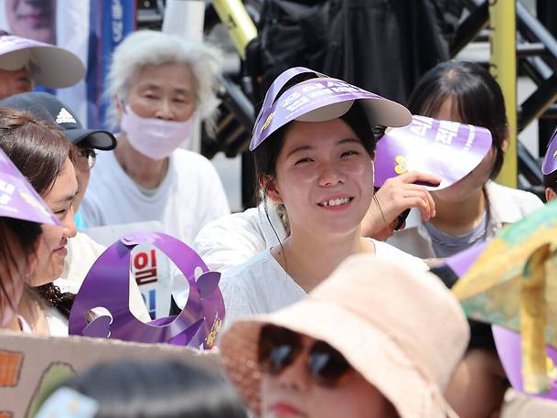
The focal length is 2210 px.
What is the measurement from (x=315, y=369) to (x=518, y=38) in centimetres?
704

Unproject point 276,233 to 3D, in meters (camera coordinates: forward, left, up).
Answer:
(5.95, 0.00, -0.07)

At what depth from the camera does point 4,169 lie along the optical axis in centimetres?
363

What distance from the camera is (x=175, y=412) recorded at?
2.11m

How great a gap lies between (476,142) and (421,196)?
34 cm

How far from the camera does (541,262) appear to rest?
2.67 m

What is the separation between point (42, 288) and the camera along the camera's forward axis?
4.90m

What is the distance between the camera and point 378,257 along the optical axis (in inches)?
110

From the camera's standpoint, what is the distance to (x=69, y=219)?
4.97 metres

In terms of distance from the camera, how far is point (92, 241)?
6410 millimetres

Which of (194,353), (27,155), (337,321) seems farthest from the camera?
(27,155)

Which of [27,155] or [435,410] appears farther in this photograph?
[27,155]

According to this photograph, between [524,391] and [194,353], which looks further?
[194,353]

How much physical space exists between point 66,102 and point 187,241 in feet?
2.68

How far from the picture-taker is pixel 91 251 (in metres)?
6.31

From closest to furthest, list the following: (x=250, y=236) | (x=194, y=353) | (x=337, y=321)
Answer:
1. (x=337, y=321)
2. (x=194, y=353)
3. (x=250, y=236)

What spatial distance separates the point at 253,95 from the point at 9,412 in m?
6.10

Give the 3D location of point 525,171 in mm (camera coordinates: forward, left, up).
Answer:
(9468, -1058, 161)

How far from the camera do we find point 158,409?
6.85 feet

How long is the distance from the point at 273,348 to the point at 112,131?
6.21 m

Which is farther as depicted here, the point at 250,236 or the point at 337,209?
the point at 250,236

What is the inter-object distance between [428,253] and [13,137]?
2022mm

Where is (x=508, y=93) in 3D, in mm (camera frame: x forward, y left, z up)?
(8179, -853, 427)
